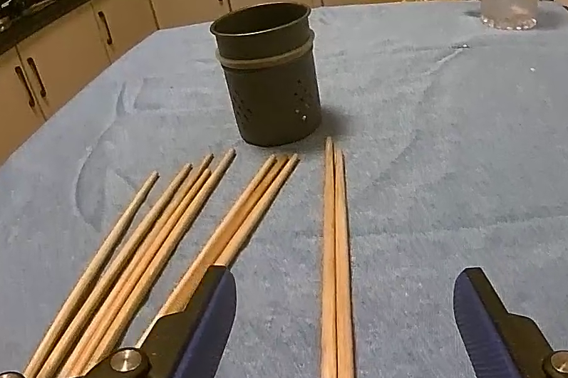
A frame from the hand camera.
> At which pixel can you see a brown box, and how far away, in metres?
not visible
> Where in the image can you see a dark holder?
(270, 82)
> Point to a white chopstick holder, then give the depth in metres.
not in the image
> Point to a blue tablecloth.
(494, 132)
